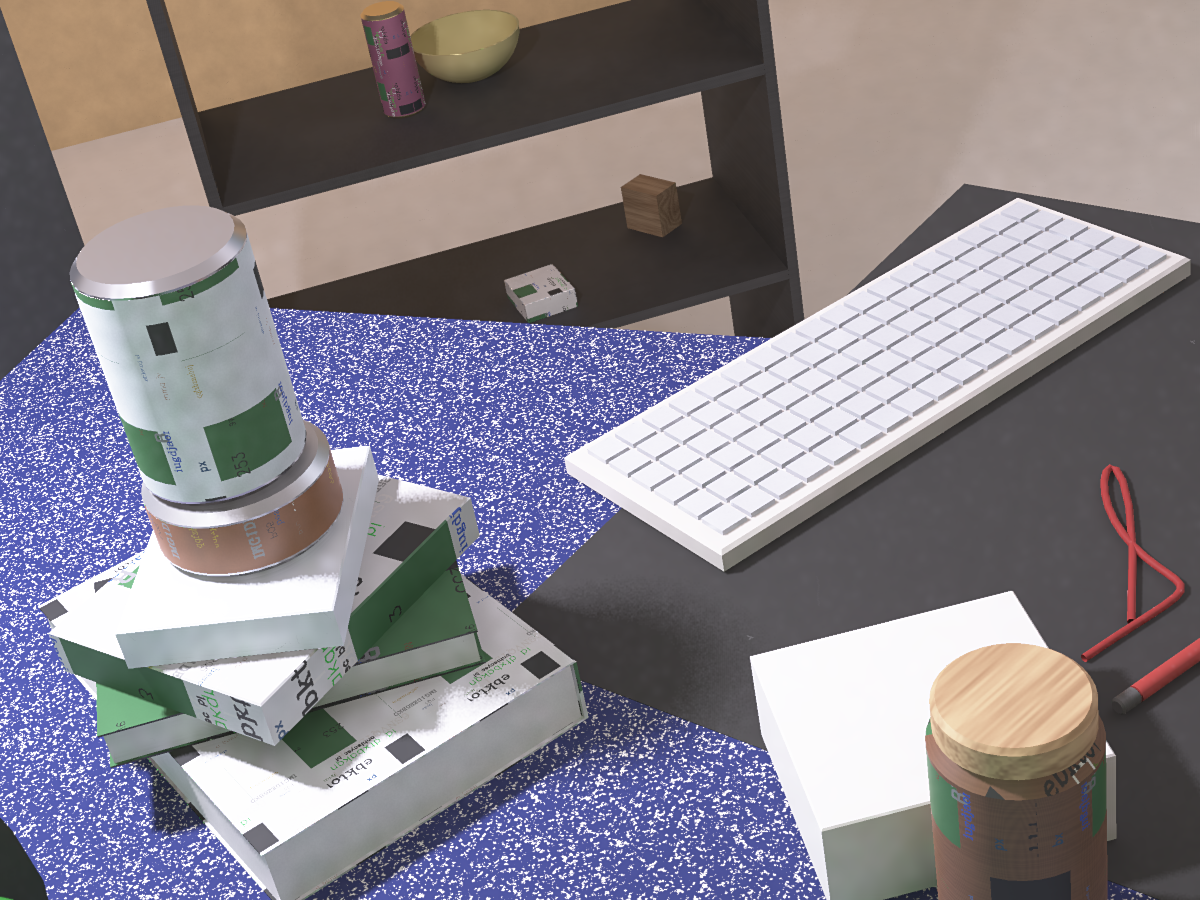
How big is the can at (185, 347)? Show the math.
Real span ≈ 12.6 cm
Edges: (145, 213), (232, 500)
Span in the image = √((232 − 145)² + (500 − 213)²) = 300 px
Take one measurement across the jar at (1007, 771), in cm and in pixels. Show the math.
Real span ≈ 6.0 cm
Edges: (928, 772), (1105, 770)
Span in the image = √((1105 − 928)² + (772 − 770)²) = 177 px
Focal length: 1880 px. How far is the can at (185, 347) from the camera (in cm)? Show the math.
Depth = focal length × real span / span in the image = 1880 × 12.6 / 300 = 79.0 cm
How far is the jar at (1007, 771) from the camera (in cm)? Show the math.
Depth = focal length × real span / span in the image = 1880 × 6.0 / 177 = 63.7 cm
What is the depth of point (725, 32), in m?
2.378
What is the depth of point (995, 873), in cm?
65.9
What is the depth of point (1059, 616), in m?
0.865
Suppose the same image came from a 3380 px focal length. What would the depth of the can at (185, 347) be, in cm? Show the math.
Depth = focal length × real span / span in the image = 3380 × 12.6 / 300 = 142.0 cm
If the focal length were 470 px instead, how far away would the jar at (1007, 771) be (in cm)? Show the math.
Depth = focal length × real span / span in the image = 470 × 6.0 / 177 = 15.9 cm
